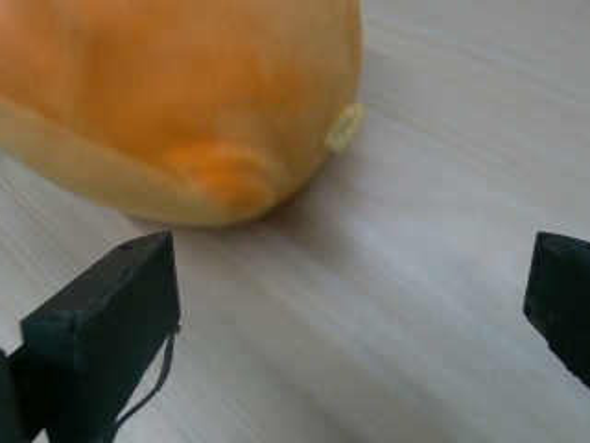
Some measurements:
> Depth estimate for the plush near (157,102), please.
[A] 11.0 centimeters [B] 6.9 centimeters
A
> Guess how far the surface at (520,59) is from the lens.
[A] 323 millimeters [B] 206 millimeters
B
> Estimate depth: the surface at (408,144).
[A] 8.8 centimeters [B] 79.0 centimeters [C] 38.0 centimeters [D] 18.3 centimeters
D
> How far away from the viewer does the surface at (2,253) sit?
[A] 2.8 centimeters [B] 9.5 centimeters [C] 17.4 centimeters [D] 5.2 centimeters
C
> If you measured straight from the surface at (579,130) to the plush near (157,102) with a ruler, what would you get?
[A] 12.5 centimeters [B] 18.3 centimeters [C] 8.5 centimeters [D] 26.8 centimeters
B
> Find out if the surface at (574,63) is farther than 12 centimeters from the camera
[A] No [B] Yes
B
